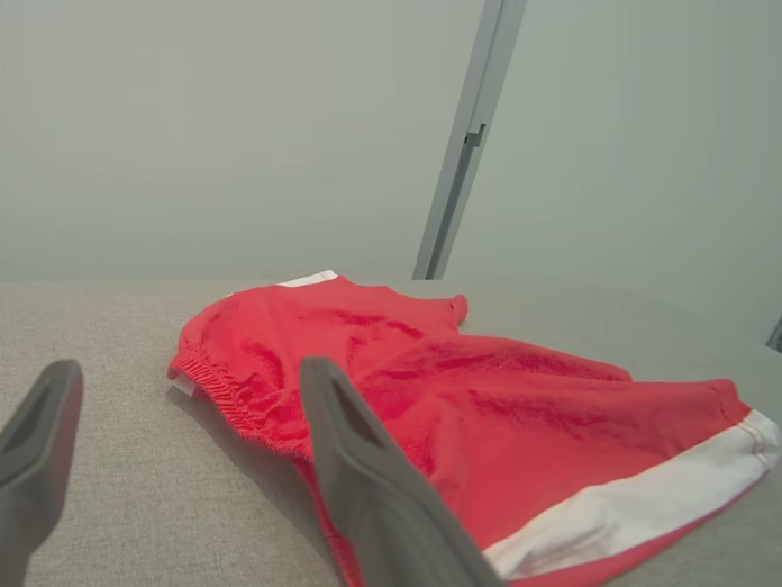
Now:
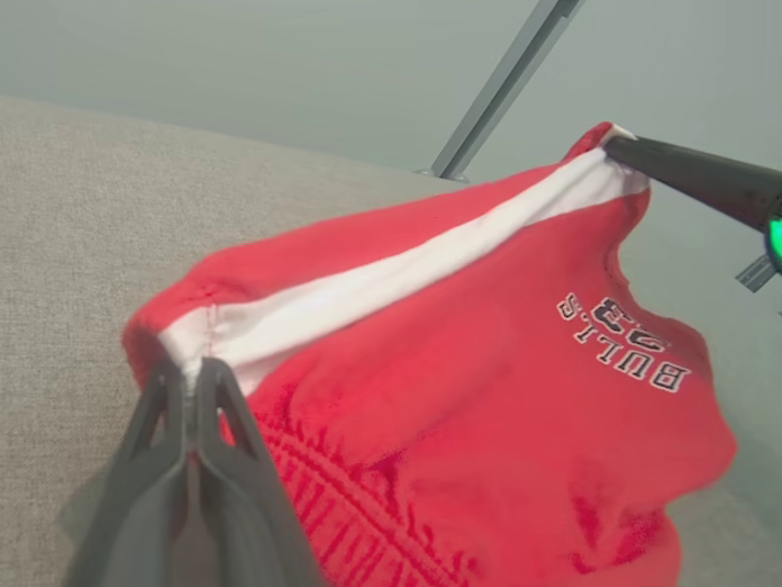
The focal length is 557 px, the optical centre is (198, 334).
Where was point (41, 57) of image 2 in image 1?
[86, 260]
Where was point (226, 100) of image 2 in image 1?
[226, 262]
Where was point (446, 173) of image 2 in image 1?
[428, 282]
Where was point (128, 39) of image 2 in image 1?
[145, 236]
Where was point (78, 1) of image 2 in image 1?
[106, 219]
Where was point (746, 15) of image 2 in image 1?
[638, 103]
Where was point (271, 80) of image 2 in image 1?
[256, 241]
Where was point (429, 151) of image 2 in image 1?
[405, 267]
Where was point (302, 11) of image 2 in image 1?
[266, 191]
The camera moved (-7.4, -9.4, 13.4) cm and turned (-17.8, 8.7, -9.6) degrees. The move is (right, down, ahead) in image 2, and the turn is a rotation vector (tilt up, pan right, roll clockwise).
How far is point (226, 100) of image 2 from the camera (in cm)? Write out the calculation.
In image 1: (226, 262)
Lens distortion: small
Corrected for the turn = (226, 262) rotated by (17.8, -8.7, 9.6) degrees = (168, 71)
Shift in x = 168 − 226 = -58 px
Pixels from centre = 168 − 198 = -30 px
Depth = (focal length × move right − pixels from centre × move ahead) / shift = (557 × (-7.4) − (-30) × 13.4) / (-58) = (-4121.8 − (-402)) / (-58) = -3719.8 / (-58) = 64.1 cm
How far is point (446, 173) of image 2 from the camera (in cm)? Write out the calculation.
In image 1: (428, 282)
Lens distortion: small
Corrected for the turn = (428, 282) rotated by (17.8, -8.7, 9.6) degrees = (366, 139)
Shift in x = 366 − 446 = -80 px
Pixels from centre = 366 − 198 = 168 px
Depth = (focal length × move right − pixels from centre × move ahead) / shift = (557 × (-7.4) − 168 × 13.4) / (-80) = (-4121.8 − 2251.2) / (-80) = -6373 / (-80) = 79.7 cm
